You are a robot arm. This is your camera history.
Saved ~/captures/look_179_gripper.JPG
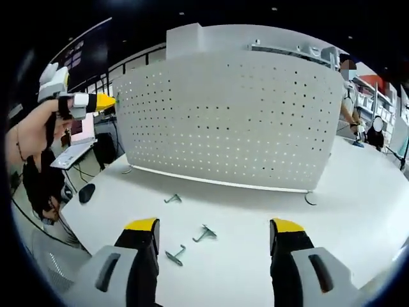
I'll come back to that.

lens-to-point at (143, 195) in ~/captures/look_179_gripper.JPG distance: 37cm
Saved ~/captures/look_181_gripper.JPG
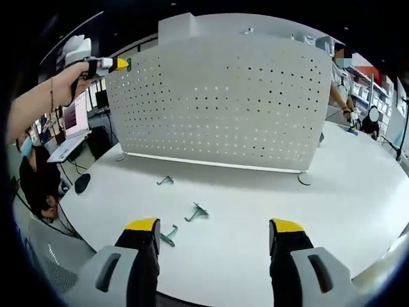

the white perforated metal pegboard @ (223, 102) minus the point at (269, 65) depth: 8cm
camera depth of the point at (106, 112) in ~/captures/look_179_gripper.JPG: 199cm
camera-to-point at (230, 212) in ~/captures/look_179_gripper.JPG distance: 32cm
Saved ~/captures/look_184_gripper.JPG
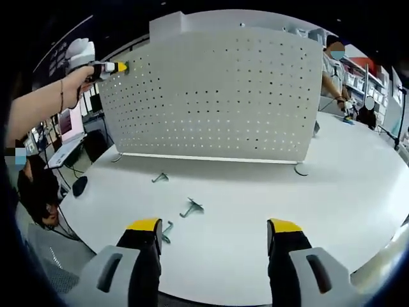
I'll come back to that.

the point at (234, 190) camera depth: 31cm
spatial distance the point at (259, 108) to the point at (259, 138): 8cm
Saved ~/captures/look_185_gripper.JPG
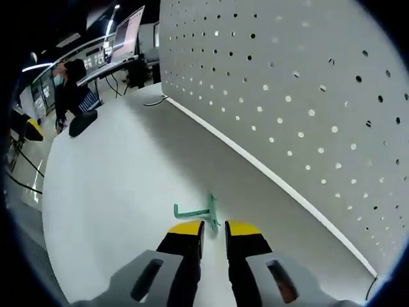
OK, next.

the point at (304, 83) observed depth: 8cm
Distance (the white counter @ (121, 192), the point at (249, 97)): 19cm
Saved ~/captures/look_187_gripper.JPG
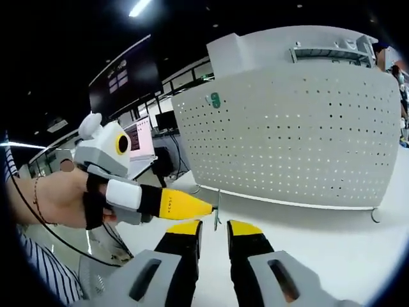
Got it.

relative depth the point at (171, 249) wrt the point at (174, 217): -4cm
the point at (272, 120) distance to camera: 28cm
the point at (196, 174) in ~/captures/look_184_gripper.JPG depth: 37cm
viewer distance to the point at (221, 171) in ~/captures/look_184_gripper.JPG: 37cm
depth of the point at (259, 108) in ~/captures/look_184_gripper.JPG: 30cm
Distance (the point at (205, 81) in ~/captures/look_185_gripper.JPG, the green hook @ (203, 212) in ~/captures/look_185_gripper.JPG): 17cm
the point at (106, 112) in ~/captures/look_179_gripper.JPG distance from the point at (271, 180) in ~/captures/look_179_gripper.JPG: 299cm
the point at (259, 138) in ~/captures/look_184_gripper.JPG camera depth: 35cm
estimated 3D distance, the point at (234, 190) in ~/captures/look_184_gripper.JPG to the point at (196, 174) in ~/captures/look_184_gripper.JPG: 12cm
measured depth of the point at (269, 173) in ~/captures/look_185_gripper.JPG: 17cm
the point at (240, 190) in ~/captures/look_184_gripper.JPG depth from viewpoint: 31cm
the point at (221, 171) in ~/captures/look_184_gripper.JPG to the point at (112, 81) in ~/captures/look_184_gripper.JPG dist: 47cm
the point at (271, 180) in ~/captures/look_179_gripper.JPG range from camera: 36cm
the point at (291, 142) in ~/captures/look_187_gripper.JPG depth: 27cm
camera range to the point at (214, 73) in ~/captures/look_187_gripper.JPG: 263cm
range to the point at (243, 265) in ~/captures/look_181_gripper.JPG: 18cm
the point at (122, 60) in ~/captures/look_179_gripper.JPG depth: 283cm
